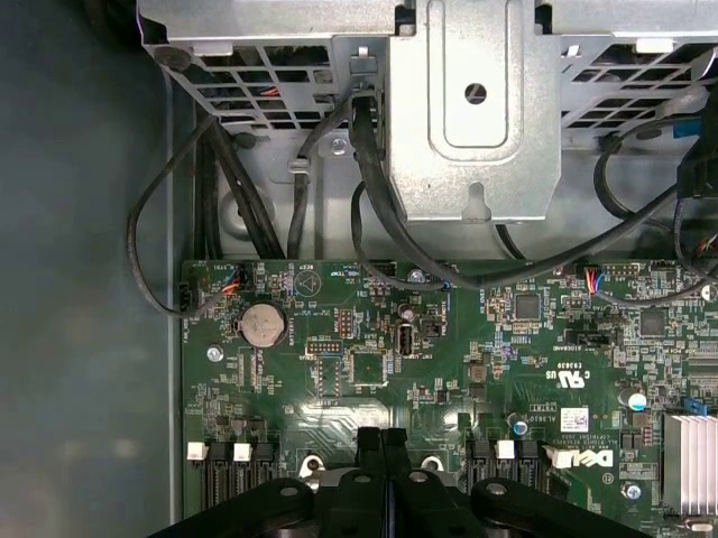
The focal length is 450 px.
<question>Measure pixel (210, 270) to the green board at (370, 370), straight line. (Unit: centimetres) Digits only. If something is missing from the image, reply "null".</question>
<answer>8.9</answer>
